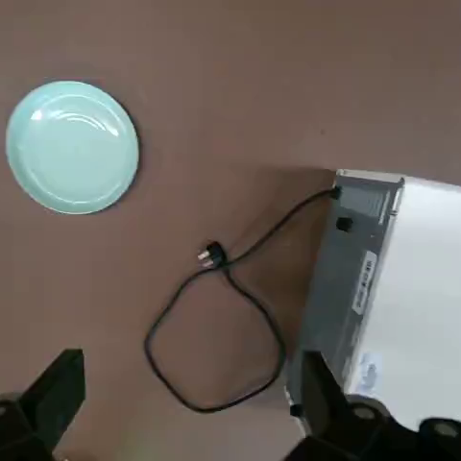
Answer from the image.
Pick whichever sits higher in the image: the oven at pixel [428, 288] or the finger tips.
the oven at pixel [428, 288]
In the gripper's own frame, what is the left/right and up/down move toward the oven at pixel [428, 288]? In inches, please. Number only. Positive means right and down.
+9.0, +1.4
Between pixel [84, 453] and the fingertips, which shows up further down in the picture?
pixel [84, 453]
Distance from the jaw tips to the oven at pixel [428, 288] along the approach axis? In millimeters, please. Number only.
235
